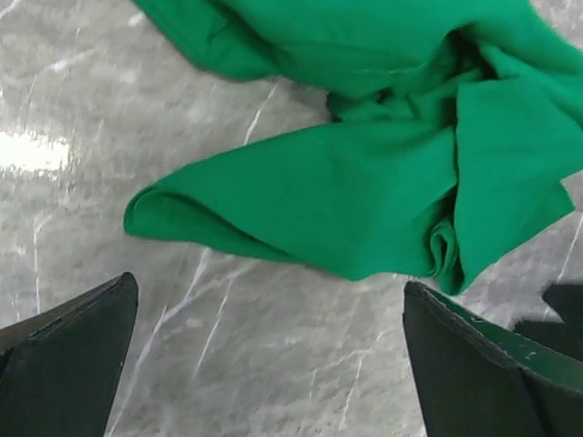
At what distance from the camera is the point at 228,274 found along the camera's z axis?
257 millimetres

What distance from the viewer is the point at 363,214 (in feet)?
0.819

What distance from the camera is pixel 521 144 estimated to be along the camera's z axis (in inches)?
10.89

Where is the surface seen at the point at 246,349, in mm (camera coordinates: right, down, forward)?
(-26, 74, 262)

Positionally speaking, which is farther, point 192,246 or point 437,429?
point 192,246

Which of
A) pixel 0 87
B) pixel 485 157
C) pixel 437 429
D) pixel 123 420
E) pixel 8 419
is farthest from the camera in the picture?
pixel 485 157

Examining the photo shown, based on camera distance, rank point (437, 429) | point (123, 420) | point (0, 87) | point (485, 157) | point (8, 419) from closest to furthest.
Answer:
1. point (8, 419)
2. point (437, 429)
3. point (0, 87)
4. point (123, 420)
5. point (485, 157)

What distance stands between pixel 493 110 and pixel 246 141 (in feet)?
0.450

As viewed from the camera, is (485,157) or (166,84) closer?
(166,84)

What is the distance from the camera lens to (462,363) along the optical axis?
9.7 centimetres

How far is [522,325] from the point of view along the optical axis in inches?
8.92

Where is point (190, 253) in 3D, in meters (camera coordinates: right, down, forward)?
(-0.053, 0.018, 0.247)

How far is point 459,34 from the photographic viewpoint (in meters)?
0.264

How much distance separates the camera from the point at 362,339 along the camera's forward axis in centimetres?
29.8

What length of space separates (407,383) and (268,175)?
0.179 meters

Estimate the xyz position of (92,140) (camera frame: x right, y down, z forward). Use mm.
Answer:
(-96, -37, 225)

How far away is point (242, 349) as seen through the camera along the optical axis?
0.261m

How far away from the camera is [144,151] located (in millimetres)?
236

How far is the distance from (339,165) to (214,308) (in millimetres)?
102

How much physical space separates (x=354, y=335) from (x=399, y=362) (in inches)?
1.66

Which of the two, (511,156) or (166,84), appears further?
(511,156)

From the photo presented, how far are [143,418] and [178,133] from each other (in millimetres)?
148

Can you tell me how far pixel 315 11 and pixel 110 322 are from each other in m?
0.176
